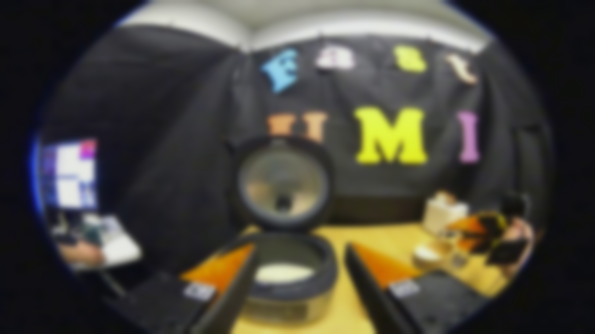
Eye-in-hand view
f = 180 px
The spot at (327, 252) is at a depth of 27.0 cm.
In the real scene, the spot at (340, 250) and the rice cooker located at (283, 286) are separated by 41.7 cm, point to point.
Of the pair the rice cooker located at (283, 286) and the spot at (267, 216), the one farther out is the spot at (267, 216).
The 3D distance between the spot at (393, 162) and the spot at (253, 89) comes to 91.7 cm.
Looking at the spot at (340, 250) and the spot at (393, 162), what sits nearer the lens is the spot at (340, 250).
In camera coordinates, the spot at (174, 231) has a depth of 65.9 cm.
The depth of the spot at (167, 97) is 64.1 cm.
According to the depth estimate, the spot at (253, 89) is 95.6 cm from the camera.
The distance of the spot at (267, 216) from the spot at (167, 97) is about 85.7 cm.
